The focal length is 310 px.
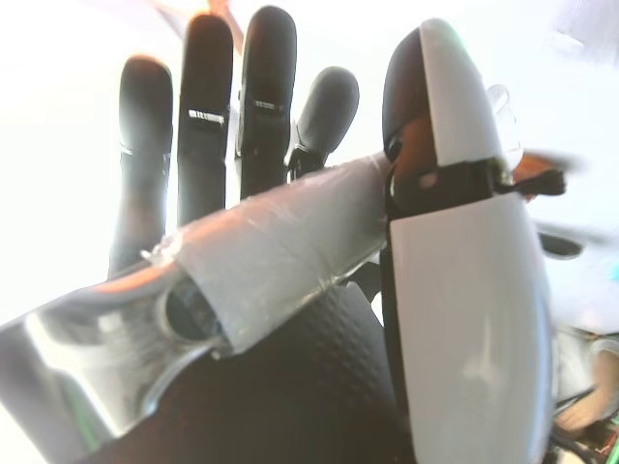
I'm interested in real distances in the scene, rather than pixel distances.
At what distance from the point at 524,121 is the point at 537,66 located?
47 millimetres

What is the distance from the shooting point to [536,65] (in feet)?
0.582

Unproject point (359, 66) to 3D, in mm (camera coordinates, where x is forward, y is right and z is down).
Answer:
(234, 37, -141)

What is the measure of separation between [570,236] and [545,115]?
18.3 cm

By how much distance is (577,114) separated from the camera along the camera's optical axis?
0.194 m

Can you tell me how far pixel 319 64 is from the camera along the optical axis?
248 millimetres

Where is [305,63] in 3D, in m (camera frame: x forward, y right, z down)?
(0.253, -0.005, -0.155)

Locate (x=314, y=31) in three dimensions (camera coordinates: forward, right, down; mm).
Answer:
(219, 3, -159)

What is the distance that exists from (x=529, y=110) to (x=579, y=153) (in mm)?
56

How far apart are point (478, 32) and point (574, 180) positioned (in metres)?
0.160

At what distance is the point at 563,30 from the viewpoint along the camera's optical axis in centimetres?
15.4

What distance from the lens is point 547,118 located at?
20.7 cm

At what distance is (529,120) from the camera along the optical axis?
0.706 ft

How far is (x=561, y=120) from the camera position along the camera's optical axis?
20.4cm

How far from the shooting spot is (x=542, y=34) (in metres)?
0.161

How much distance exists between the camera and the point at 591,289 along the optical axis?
1.380ft
